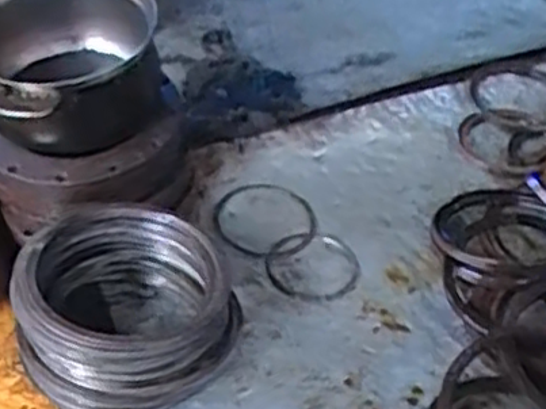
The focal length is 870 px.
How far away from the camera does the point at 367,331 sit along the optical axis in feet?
3.636

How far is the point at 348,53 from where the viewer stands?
1.796 metres

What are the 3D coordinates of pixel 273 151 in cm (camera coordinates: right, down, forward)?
(0.0, -8.7, 141.9)

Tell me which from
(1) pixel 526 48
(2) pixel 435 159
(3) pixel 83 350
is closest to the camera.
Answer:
(3) pixel 83 350

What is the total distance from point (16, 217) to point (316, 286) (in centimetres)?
42.5

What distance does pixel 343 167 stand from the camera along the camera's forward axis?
4.574 ft

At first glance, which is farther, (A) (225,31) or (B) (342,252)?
(A) (225,31)

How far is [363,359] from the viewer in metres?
1.076

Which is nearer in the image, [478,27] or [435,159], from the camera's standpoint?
[435,159]

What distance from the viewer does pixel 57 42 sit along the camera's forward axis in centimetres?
152.9

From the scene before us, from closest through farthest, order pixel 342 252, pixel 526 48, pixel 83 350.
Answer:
pixel 83 350, pixel 342 252, pixel 526 48

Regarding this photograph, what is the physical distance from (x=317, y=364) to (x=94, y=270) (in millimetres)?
314

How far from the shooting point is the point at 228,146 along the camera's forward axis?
1.454 meters

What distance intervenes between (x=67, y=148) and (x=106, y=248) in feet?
0.534

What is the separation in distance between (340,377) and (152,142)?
0.389 m

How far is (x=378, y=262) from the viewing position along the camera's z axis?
4.033ft

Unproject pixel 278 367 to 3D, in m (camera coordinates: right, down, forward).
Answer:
(0.007, 0.198, 1.056)

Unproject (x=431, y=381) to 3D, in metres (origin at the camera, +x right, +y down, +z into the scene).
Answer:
(0.189, 0.211, 1.040)

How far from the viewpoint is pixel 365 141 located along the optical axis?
142.3 cm

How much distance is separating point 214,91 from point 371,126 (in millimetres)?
316

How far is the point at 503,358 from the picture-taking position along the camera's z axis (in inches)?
41.43

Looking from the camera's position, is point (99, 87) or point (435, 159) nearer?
point (99, 87)

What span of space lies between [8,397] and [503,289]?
637 mm
